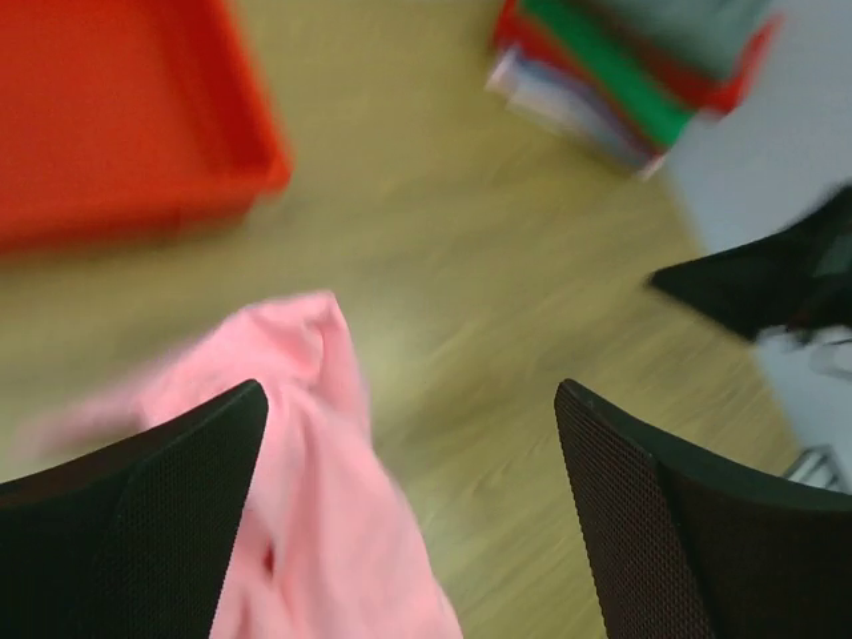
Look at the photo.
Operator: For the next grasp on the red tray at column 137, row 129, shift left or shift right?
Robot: left
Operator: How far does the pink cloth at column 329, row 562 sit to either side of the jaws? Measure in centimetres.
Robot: 6.2 centimetres to the left
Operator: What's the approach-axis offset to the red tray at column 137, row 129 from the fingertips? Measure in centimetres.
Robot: 26.1 centimetres
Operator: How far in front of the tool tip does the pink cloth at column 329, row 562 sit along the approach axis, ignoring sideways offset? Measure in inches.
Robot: 0.9 inches
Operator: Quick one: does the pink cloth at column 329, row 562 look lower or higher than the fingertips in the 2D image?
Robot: lower
